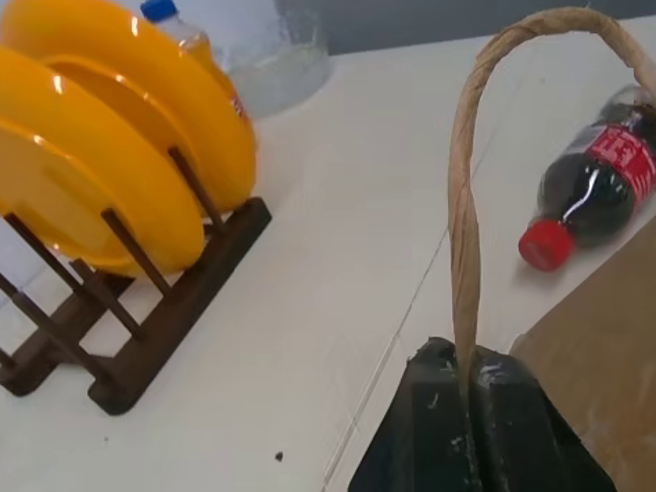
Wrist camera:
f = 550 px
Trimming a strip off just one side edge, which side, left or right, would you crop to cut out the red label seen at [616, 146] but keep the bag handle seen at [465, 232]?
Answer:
right
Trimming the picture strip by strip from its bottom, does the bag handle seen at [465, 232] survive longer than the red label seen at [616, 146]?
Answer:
no
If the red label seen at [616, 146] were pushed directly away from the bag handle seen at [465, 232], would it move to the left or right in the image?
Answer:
right
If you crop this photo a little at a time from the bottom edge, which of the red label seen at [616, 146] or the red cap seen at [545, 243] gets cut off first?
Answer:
the red cap
